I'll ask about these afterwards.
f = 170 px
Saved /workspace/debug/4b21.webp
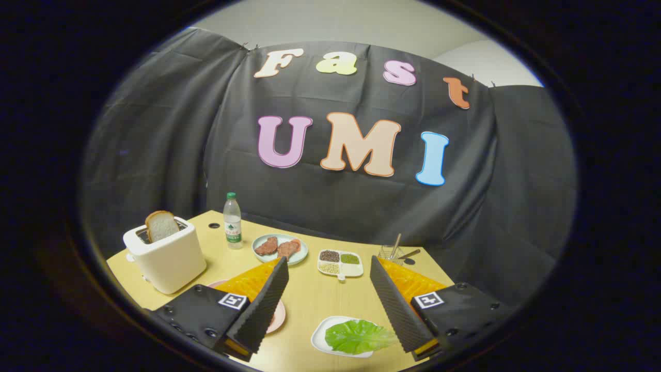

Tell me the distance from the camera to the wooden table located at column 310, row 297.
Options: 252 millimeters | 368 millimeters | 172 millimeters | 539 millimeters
368 millimeters

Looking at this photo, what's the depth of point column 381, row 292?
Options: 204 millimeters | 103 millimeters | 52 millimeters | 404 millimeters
103 millimeters

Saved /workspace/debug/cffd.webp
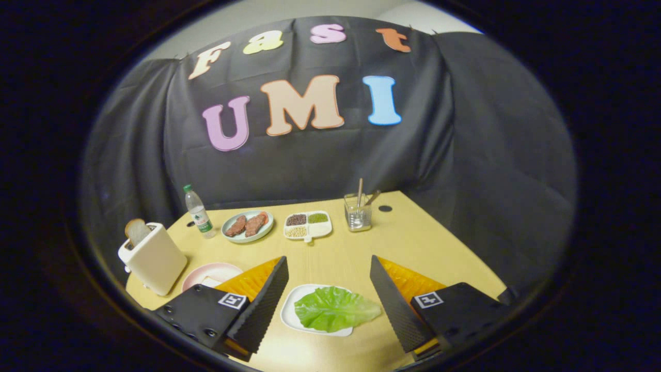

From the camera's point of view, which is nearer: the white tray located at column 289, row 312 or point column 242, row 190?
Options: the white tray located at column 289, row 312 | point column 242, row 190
the white tray located at column 289, row 312

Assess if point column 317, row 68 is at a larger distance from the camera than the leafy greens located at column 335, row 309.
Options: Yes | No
Yes

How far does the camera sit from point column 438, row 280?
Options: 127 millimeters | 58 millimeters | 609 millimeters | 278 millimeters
278 millimeters

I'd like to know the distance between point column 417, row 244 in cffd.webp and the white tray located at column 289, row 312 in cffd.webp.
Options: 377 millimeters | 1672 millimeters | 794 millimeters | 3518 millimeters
377 millimeters

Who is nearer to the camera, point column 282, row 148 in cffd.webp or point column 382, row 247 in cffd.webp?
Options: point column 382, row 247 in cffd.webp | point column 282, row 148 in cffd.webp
point column 382, row 247 in cffd.webp

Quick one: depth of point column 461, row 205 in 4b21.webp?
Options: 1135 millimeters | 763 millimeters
763 millimeters

